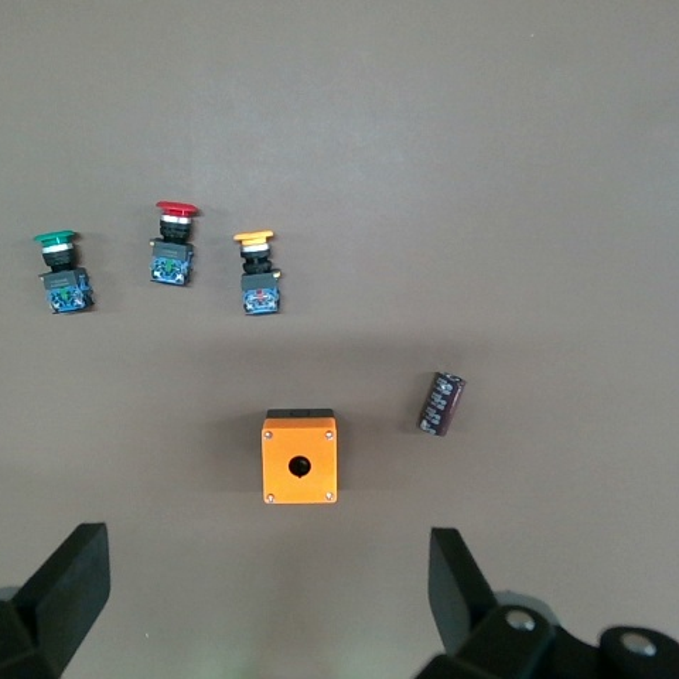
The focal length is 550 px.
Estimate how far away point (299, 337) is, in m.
0.569
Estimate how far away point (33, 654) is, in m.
0.097
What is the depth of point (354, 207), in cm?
54.3
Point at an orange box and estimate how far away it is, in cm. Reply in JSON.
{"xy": [299, 437], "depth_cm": 52.7}
